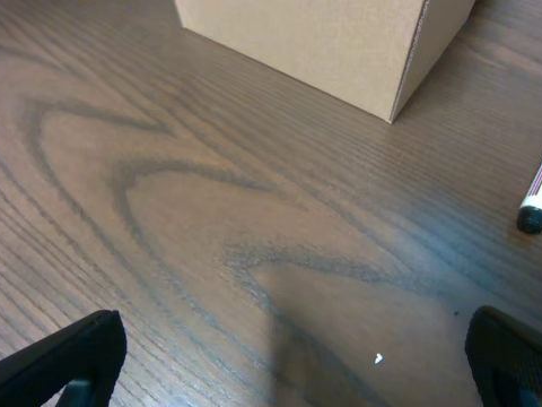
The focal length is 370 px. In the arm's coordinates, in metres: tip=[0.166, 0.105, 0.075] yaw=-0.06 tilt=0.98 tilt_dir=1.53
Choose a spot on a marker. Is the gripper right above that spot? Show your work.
Marker: at (536, 213)
Spot straight below the gripper: (297, 375)
Gap right in the picture ≈ 0.127 m
Gap up in the picture ≈ 0.077 m
Picture right, in the arm's axes = (cos(yaw), sin(yaw)) = (cos(-0.06), sin(-0.06)) = (0.998, -0.060)
Picture up, in the arm's axes = (-sin(yaw), cos(yaw)) = (0.060, 0.998)
Move = gap right × picture right + gap up × picture up = 0.127 × (0.998, -0.060) + 0.077 × (0.060, 0.998) = (0.131, 0.069) m
New position = tip + move = (0.166, 0.105) + (0.131, 0.069) = (0.297, 0.174) m
Length of the move = √(0.131² + 0.069²) = 0.148 m
Lined up (within 0.02 m)? 0.148 ≥ 0.02, so no
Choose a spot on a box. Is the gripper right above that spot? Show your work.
Box: at (358, 46)
Spot straight below the gripper: (297, 375)
Gap right in the picture ≈ 0.036 m
Gap up in the picture ≈ 0.165 m
Picture right, in the arm's axes = (cos(yaw), sin(yaw)) = (cos(-0.06), sin(-0.06)) = (0.998, -0.060)
Picture up, in the arm's axes = (-sin(yaw), cos(yaw)) = (0.060, 0.998)
Move = gap right × picture right + gap up × picture up = 0.036 × (0.998, -0.060) + 0.165 × (0.060, 0.998) = (0.046, 0.163) m
New position = tip + move = (0.166, 0.105) + (0.046, 0.163) = (0.212, 0.268) m
Length of the move = √(0.046² + 0.163²) = 0.169 m
Lined up (within 0.02 m)? 0.169 ≥ 0.02, so no
